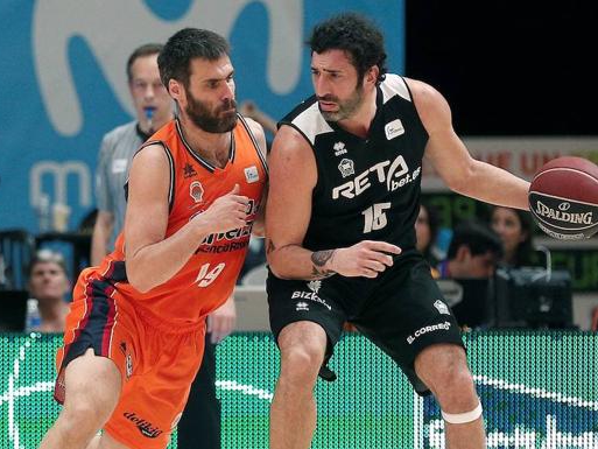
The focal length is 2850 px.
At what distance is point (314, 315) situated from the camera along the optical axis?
11.6m

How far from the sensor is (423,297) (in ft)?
39.2

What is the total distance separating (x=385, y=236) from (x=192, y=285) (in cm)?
87

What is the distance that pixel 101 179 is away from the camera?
14.1 meters

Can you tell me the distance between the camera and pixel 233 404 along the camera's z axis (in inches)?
558

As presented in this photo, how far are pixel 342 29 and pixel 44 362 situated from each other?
3.26 metres

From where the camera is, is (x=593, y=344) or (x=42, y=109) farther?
(x=42, y=109)

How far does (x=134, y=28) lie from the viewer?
21216mm

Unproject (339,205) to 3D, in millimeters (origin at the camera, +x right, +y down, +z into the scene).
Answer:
(169, -77, 11766)

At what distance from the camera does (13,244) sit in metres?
21.4

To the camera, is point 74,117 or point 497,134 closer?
point 74,117

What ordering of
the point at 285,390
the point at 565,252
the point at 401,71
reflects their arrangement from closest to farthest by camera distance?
1. the point at 285,390
2. the point at 401,71
3. the point at 565,252

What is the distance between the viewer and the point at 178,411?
12.0m

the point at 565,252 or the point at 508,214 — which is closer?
the point at 508,214

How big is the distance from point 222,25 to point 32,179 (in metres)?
1.87

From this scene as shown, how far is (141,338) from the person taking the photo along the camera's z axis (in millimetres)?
11756

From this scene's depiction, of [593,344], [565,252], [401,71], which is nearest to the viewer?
[593,344]

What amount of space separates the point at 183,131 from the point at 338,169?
66cm

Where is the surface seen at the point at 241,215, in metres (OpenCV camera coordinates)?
(-0.22, -0.04, 10.77)

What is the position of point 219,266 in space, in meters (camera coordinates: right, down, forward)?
(-0.33, 0.17, 11.77)

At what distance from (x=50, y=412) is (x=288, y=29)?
7509 millimetres

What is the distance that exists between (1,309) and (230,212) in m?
5.24

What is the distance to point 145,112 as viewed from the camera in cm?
1361
